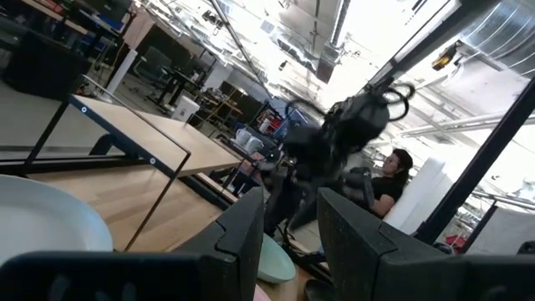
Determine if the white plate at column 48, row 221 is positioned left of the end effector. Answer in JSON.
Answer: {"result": true}
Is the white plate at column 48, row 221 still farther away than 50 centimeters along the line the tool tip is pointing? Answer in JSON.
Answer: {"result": false}
